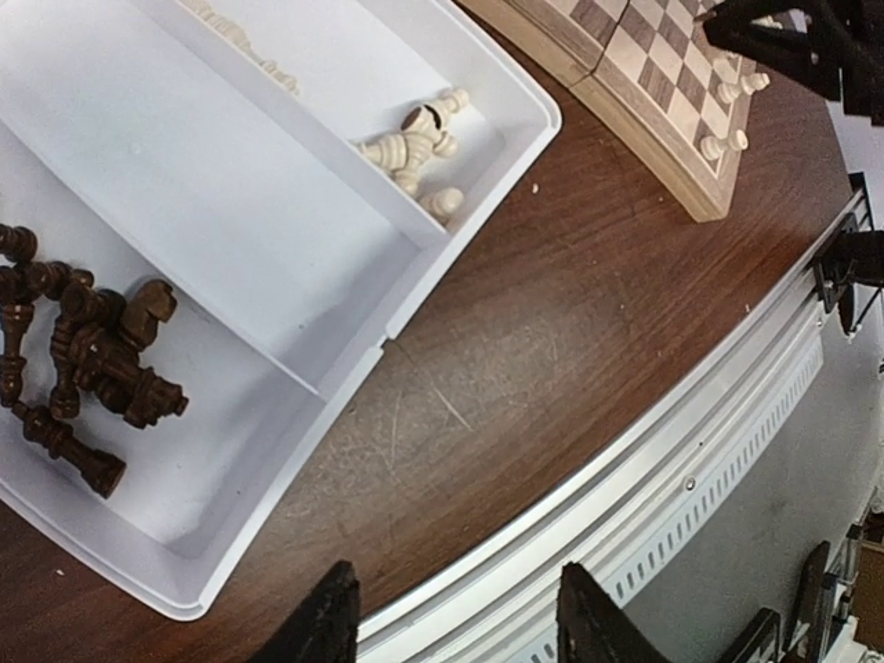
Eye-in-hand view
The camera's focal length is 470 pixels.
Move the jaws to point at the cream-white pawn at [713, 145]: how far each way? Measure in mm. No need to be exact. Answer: 170 mm right and 102 mm up in the gripper frame.
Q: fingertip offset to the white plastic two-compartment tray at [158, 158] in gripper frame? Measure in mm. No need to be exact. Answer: Go 126 mm left, 93 mm up and 111 mm forward.
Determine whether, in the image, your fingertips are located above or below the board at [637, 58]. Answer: In the image, the fingertips are below the board at [637, 58].
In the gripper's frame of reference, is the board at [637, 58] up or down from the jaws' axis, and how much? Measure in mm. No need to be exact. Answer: Moving 152 mm up aligns it.
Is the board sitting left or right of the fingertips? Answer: Right, I think.
